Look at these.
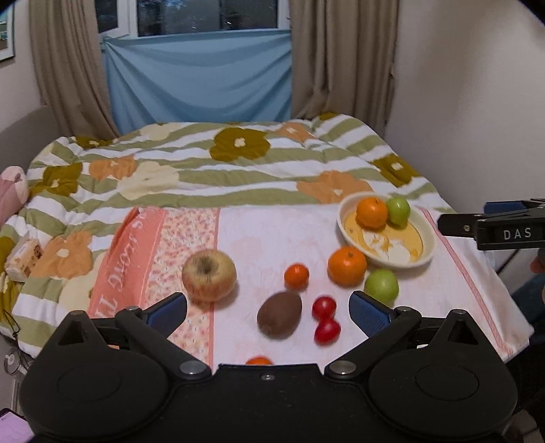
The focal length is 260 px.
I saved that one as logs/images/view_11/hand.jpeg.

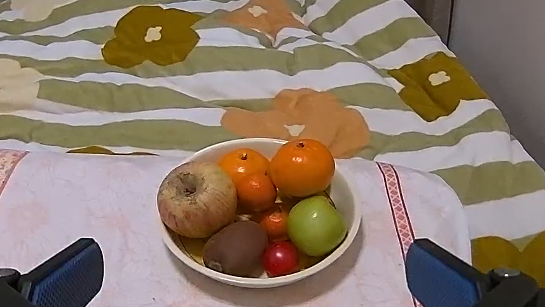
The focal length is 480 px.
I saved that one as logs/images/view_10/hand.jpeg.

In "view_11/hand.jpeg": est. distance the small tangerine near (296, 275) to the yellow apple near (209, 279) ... 0.119 m
